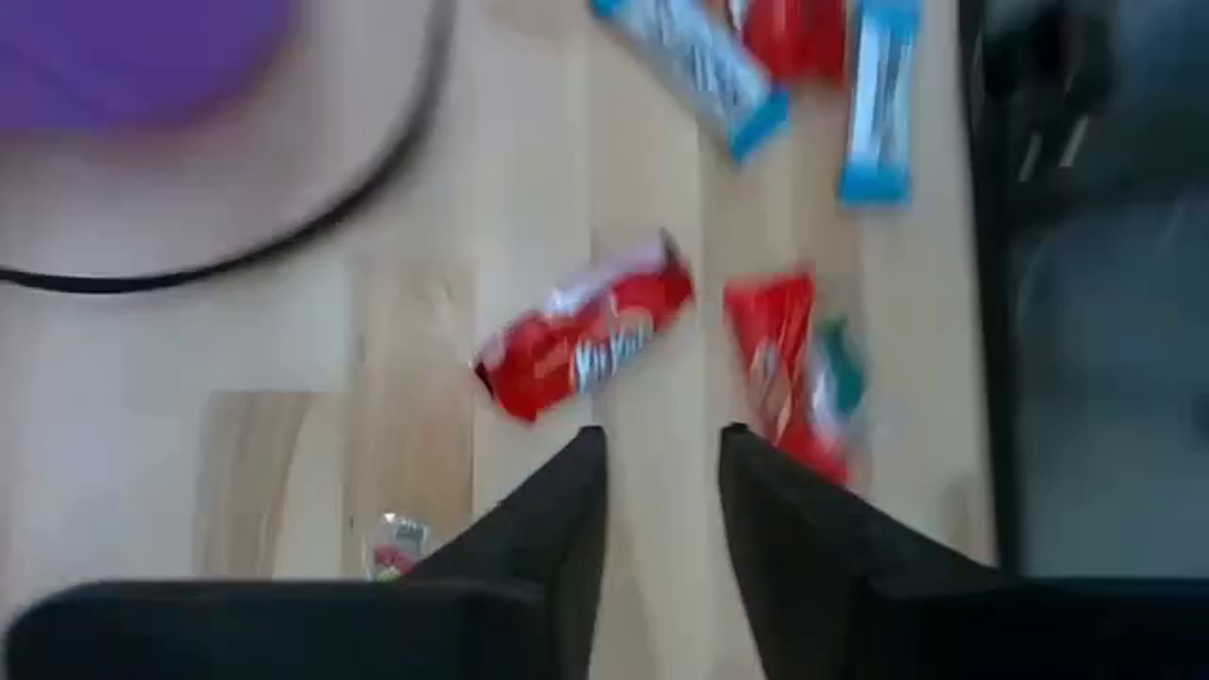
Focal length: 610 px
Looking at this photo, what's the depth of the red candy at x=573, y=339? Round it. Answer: 0.23m.
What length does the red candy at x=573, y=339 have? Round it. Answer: 0.09m.
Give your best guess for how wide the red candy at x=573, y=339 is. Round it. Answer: 0.04m.
